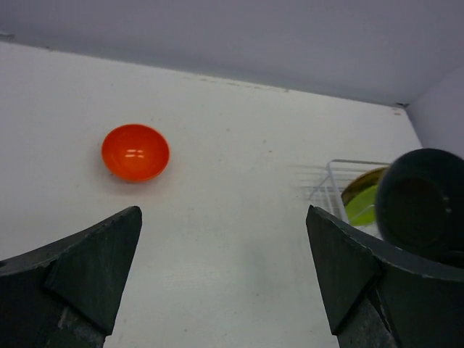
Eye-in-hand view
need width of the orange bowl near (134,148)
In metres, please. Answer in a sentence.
Width-wise, the orange bowl near (134,148) comes in at 0.110m.
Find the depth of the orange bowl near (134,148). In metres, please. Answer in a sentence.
The camera's distance to the orange bowl near (134,148) comes out to 0.515m.
